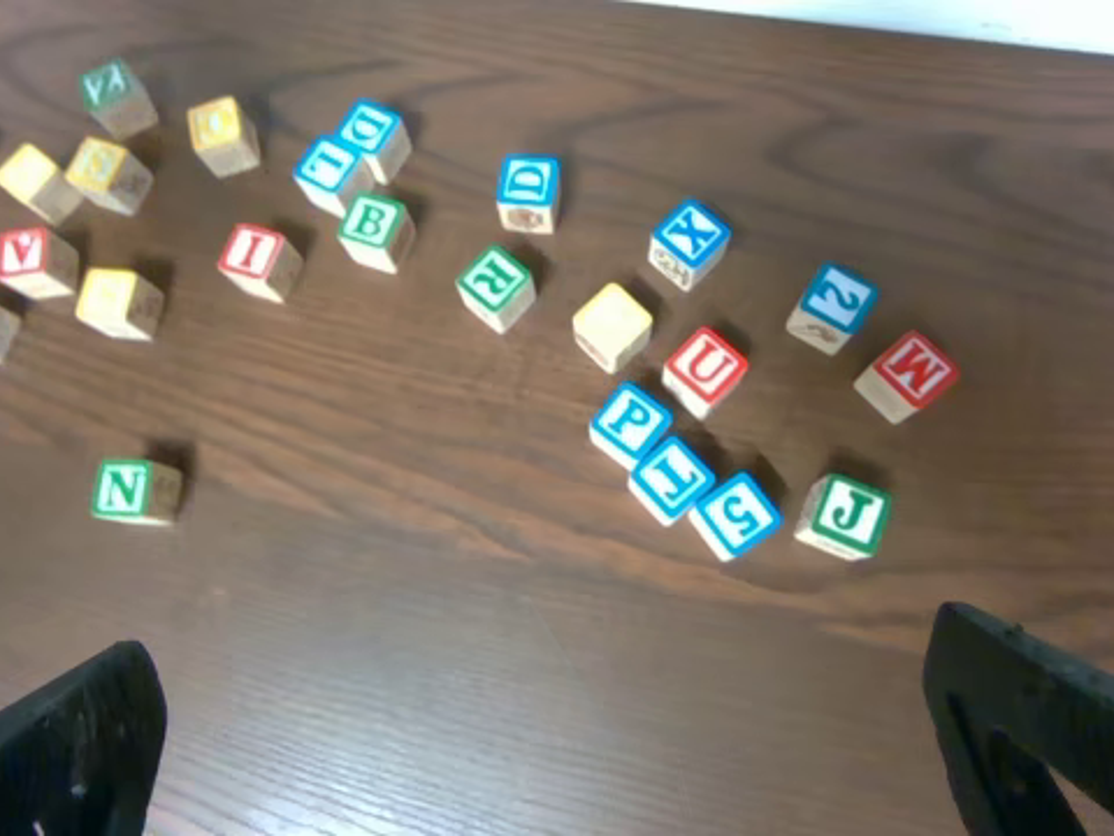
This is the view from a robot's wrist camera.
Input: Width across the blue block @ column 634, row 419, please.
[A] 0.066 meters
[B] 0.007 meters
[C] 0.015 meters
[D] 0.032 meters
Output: [D]
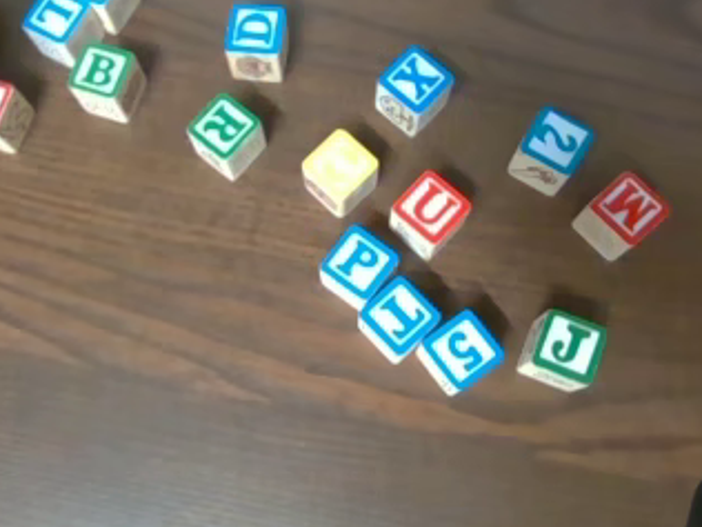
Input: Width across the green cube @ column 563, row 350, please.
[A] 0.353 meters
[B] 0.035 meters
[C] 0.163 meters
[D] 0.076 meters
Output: [B]
